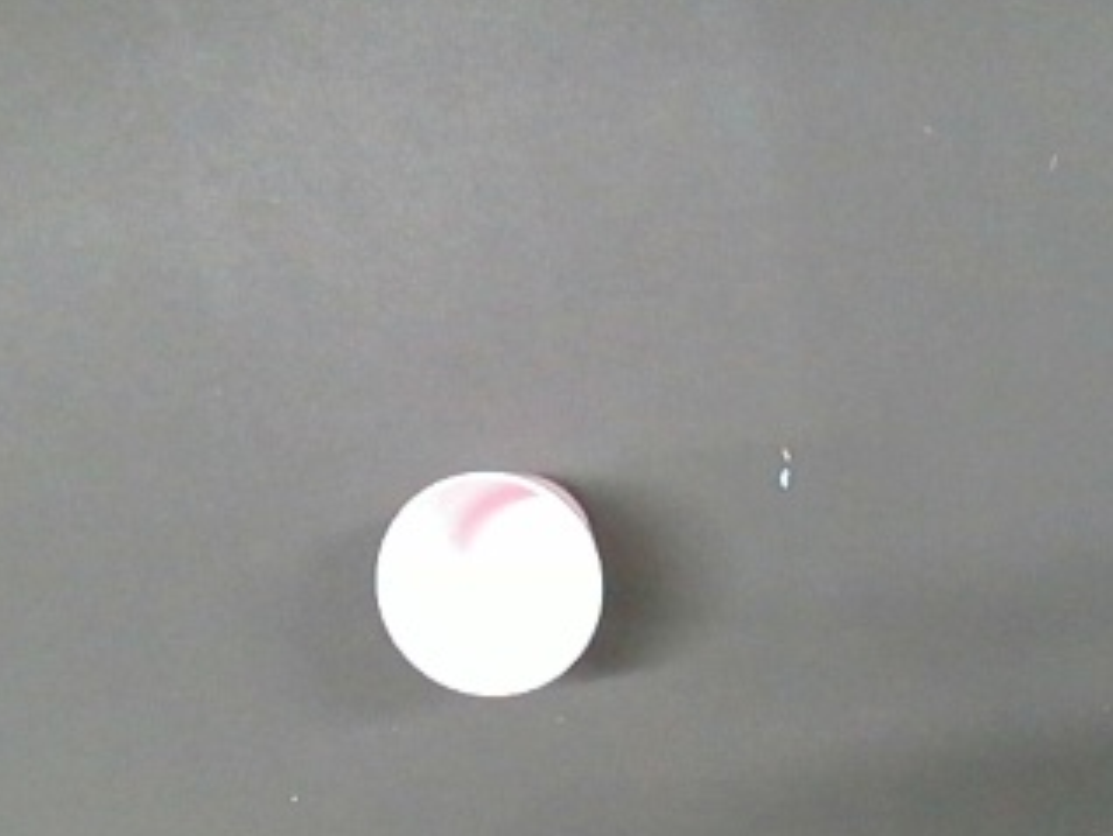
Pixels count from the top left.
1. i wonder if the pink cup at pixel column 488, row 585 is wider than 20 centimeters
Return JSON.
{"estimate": false}
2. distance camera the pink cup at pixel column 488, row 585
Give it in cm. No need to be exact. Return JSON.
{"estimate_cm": 47}
